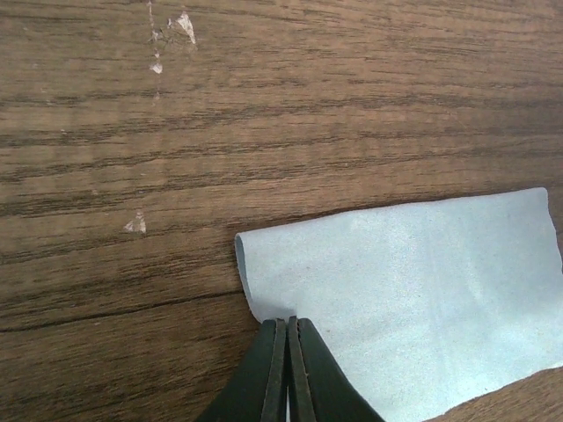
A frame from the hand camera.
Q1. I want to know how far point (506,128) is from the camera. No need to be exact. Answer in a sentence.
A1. The camera is separated from point (506,128) by 15 cm.

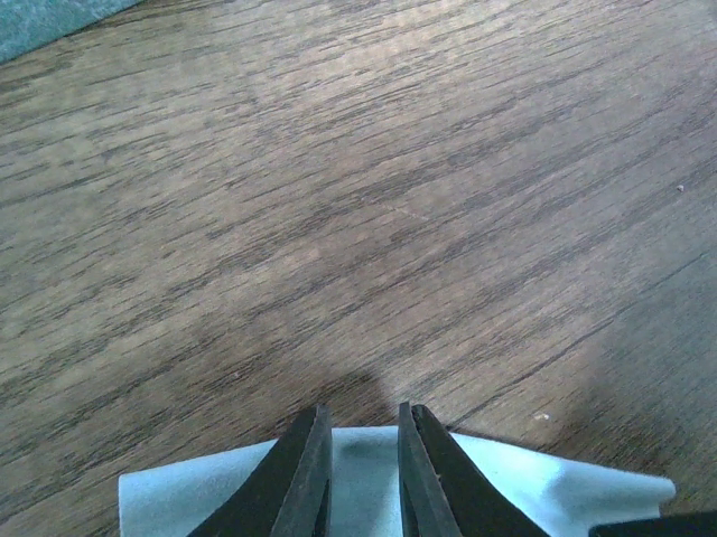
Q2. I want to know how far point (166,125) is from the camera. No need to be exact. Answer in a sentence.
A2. The camera is separated from point (166,125) by 10 cm.

